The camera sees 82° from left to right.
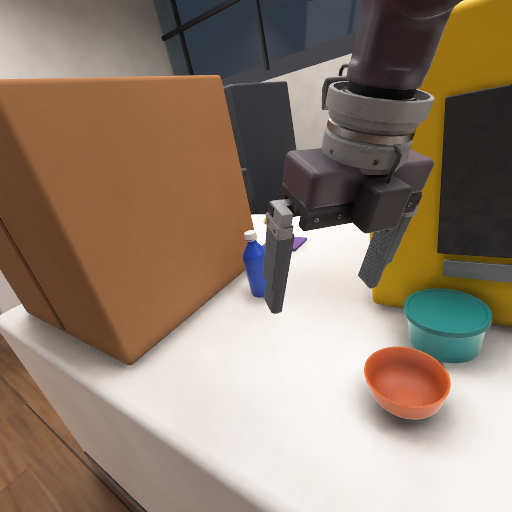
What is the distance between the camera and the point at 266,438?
0.396 meters

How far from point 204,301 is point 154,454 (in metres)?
0.321

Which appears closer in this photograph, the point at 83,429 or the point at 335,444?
the point at 335,444

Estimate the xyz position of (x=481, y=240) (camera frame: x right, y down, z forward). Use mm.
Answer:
(334, -23, 437)

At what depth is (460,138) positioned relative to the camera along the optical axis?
0.398 metres

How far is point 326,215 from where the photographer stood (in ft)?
0.743

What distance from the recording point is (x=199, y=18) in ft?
11.874

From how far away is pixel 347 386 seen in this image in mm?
442

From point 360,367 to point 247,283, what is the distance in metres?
0.386

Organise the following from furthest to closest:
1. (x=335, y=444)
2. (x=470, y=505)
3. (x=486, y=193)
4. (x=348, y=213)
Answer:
(x=486, y=193) → (x=335, y=444) → (x=470, y=505) → (x=348, y=213)

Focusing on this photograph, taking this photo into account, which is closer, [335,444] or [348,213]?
[348,213]

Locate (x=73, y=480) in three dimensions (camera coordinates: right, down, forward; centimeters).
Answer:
(-73.5, 90.4, 119.0)

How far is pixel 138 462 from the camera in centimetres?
62.2

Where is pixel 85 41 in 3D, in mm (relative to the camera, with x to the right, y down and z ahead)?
(-1890, -2378, 3276)

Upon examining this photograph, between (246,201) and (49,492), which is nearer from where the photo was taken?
(246,201)

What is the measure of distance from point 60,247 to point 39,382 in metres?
0.735

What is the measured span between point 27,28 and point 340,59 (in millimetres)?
3076

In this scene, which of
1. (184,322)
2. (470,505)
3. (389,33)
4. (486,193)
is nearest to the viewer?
(389,33)

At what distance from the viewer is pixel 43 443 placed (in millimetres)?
1379

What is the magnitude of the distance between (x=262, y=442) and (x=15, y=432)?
5.703 ft

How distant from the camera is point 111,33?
3496 mm

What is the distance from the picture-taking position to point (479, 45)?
1.158 feet

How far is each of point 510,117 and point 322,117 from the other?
10.928ft
